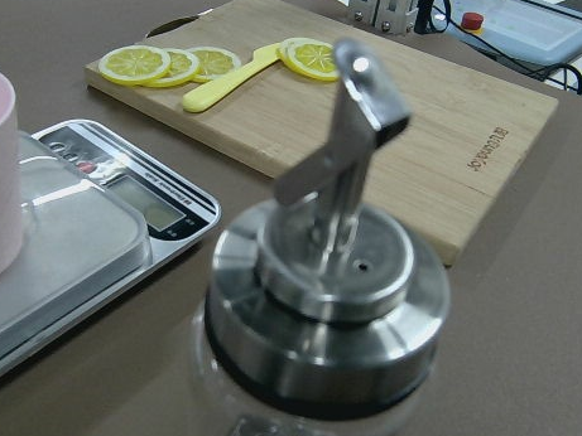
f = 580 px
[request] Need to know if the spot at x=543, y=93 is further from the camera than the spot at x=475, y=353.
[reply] yep
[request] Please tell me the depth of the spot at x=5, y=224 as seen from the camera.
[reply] 25.6 centimetres
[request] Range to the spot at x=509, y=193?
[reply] 43.2 centimetres
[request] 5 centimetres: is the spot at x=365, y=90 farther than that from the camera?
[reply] yep
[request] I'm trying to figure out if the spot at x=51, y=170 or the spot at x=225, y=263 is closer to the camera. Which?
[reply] the spot at x=225, y=263
